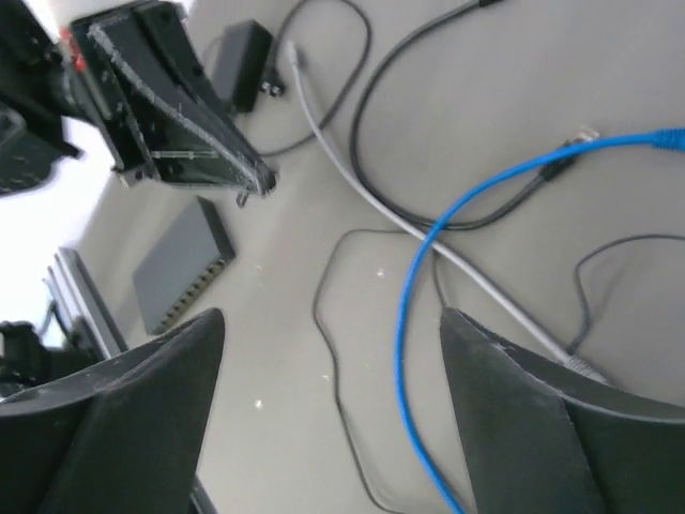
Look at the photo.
Query: By how much should the gripper move forward to bring its tips level with the switch? In millimeters, please. Number only.
Result: 244
Query: Exercise: find the lateral displacement from the fingertips to the switch. In millimeters, please. Number only. Count left as positive.
Result: 188
